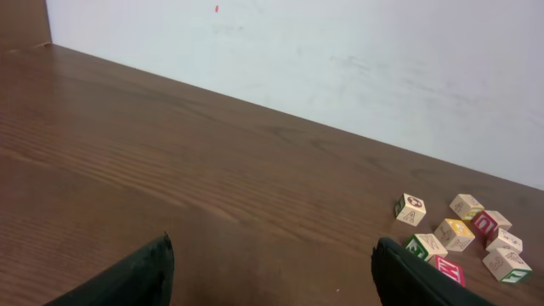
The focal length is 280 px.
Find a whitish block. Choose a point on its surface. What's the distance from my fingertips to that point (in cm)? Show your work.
Where the fingertips would meet: pixel (271, 251), depth ≈ 9.5 cm
Whitish block: pixel (505, 263), depth ≈ 34.0 cm
Ahead = object depth − fingertip depth = 34.0 − 9.5 = 24.5 cm
Right of the fingertips ≈ 28.8 cm
Down from the fingertips ≈ 10.4 cm
Distance = √(ahead² + right² + down²) = √(24.5² + 28.8² + 10.4²) = 39.2 cm
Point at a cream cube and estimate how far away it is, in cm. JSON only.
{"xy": [454, 235], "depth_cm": 35.8}
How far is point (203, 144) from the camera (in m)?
0.433
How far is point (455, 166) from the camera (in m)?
0.610
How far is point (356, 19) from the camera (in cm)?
50.2
